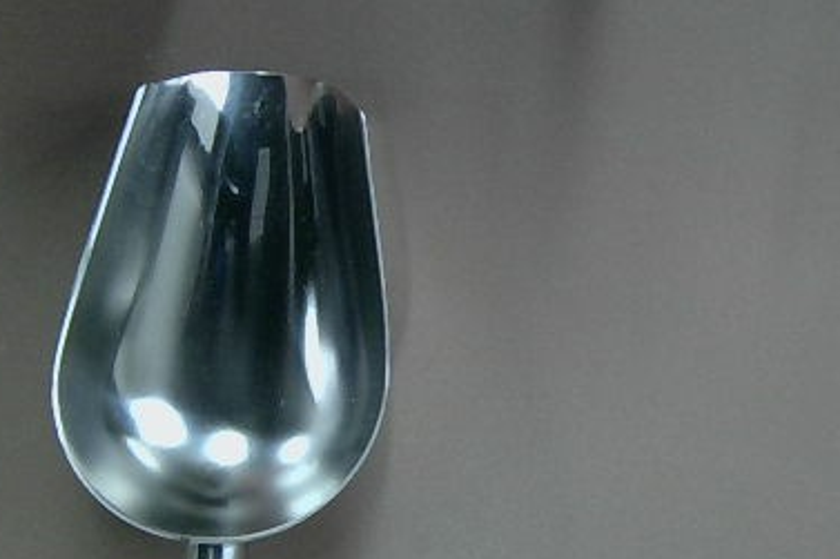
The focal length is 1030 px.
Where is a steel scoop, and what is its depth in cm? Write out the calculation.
Pixel: (226, 350)
Edges: (54, 420), (333, 497)
Size in the image = √((333 − 54)² + (497 − 420)²) = 289 px
Physical size ≈ 8.3 cm
Depth = focal length × physical size ÷ size in the image = 1030 × 8.3 ÷ 289 = 29.6 cm
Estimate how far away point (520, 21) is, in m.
0.341
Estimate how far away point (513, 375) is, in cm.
35.2
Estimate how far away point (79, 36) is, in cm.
33.2
